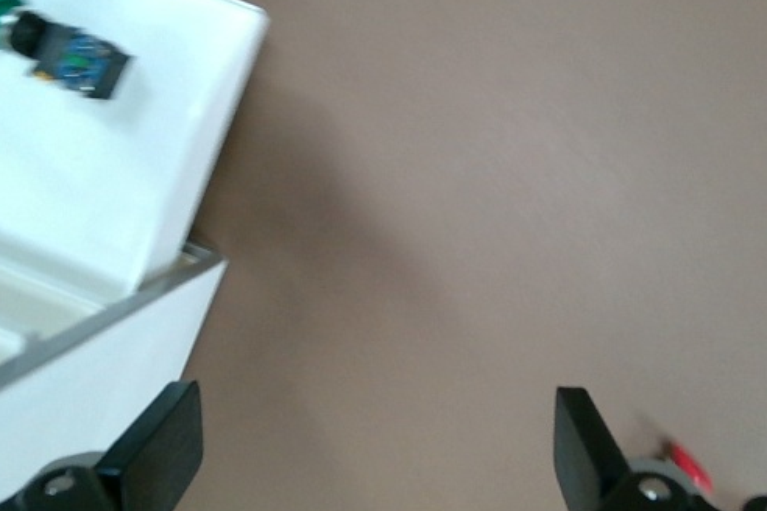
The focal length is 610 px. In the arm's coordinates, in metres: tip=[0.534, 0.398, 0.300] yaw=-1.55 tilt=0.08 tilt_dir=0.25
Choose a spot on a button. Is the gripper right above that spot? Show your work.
Button: at (53, 45)
Going straight down, the gripper lands at: (413, 244)
Gap right in the image: about -0.208 m
Gap up in the image: about 0.136 m
Image right, in the arm's axes = (cos(yaw), sin(yaw)) = (cos(-1.55), sin(-1.55)) = (0.021, -1.000)
Image up, in the arm's axes = (-sin(yaw), cos(yaw)) = (1.000, 0.021)
Move = gap right * image right + gap up * image up = -0.208 * (0.021, -1.000) + 0.136 * (1.000, 0.021) = (0.132, 0.211) m
Target = tip + move = (0.534, 0.398) + (0.132, 0.211) = (0.666, 0.609) m
Distance to move = sqrt(0.132^2 + 0.211^2) = 0.249 m
Lined up (within 0.02 m)? 0.249 >= 0.02, so no
